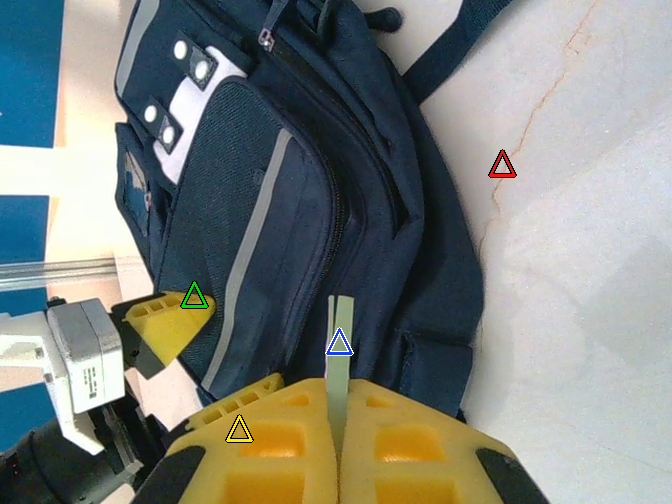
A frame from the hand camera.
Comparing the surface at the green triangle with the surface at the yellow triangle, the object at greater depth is the surface at the green triangle.
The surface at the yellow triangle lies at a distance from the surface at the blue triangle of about 29mm.
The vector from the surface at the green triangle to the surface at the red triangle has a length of 234mm.
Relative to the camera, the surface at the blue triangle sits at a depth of 90mm.
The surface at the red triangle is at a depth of 208mm.
